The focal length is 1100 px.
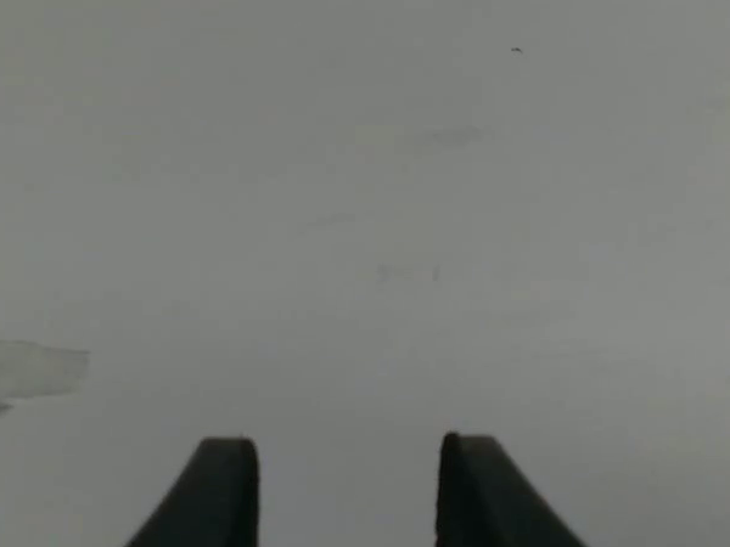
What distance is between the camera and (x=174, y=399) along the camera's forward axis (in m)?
0.251

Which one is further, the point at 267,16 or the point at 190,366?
the point at 267,16

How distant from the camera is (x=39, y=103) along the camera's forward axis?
1.063 ft

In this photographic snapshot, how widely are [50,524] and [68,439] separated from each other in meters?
0.021

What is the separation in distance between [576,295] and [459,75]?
0.091 metres

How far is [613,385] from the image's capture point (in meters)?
0.251

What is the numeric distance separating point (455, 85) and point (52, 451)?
0.159m

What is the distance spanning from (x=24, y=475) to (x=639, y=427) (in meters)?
0.134

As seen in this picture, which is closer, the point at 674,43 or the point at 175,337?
the point at 175,337

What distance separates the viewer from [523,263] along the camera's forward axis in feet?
0.906

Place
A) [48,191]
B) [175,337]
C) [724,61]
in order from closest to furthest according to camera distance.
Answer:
[175,337] < [48,191] < [724,61]

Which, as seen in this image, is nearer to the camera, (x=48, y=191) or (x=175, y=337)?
(x=175, y=337)

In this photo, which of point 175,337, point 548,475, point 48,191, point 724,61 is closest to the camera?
point 548,475

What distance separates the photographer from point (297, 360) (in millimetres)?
257

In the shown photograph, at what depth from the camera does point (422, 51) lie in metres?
0.338

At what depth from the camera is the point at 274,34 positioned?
34.6 centimetres

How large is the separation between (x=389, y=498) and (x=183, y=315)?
71mm

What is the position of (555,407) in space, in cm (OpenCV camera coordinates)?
(4.2, 3.0, 24.7)

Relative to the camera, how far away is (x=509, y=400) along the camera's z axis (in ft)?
0.816

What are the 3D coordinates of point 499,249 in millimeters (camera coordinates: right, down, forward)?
(34, -6, 280)

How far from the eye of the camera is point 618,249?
0.915 ft

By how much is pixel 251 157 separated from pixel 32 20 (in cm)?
10.6

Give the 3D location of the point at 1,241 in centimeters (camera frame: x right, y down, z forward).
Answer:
(-9.6, -0.8, 28.6)
